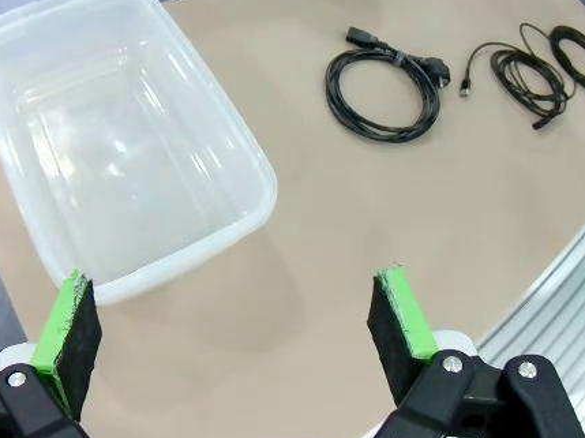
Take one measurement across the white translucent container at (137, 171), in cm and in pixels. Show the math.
Actual size ≈ 21.2 cm
Opposite edges: (8, 181), (221, 88)
Apparent size = √((221 − 8)² + (181 − 88)²) = 232 px
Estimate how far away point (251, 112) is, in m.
0.605
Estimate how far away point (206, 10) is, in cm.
68.7
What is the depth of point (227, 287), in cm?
49.3
